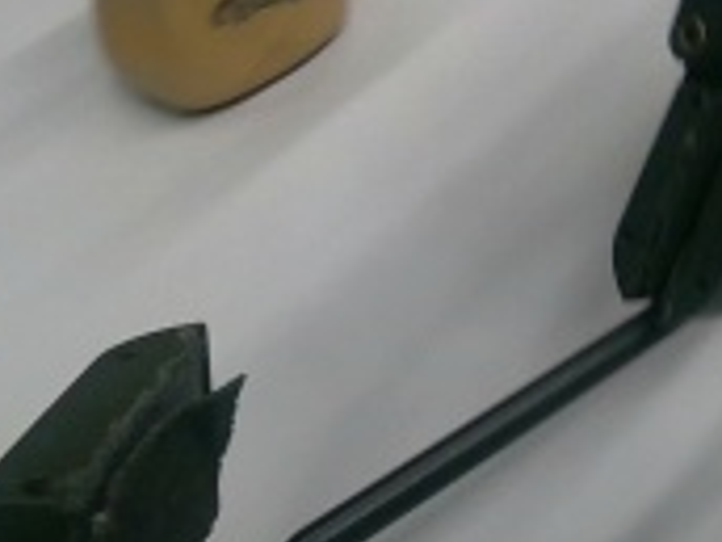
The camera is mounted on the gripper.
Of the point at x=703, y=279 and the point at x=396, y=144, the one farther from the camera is the point at x=396, y=144.
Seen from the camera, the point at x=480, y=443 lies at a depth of 16 cm.
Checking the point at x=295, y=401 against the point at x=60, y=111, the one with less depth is the point at x=295, y=401.
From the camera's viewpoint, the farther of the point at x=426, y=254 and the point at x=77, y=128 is the point at x=77, y=128.
